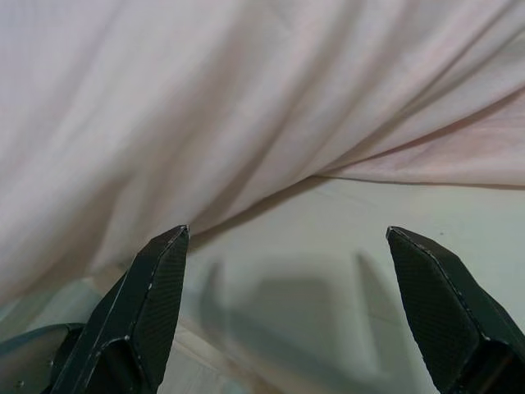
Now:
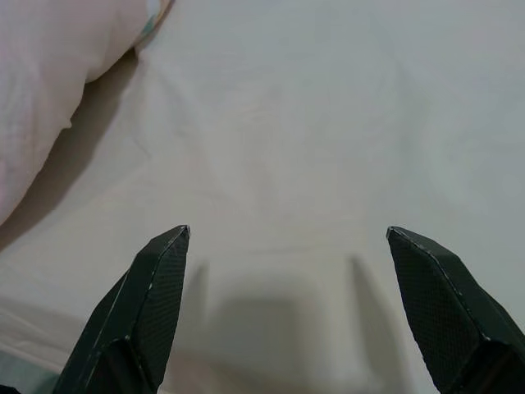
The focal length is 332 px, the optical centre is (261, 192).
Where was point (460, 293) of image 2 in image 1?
on the gripper
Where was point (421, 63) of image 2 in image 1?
out of view
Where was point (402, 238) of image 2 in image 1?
on the gripper
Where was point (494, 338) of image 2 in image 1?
on the gripper
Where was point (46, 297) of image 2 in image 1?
hidden
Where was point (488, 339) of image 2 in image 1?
on the gripper
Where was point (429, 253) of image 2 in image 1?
on the gripper
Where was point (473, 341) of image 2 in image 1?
on the gripper
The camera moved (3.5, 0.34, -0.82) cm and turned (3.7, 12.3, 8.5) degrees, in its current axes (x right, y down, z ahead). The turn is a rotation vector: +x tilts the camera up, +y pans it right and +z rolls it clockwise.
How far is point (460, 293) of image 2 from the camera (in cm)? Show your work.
Match in image 1: it moves with the camera, so can't triangulate
Depth by eye ≈ 7.4 cm
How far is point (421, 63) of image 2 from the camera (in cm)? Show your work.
Match in image 1: out of view, so can't triangulate
Depth by eye ≈ 21.7 cm
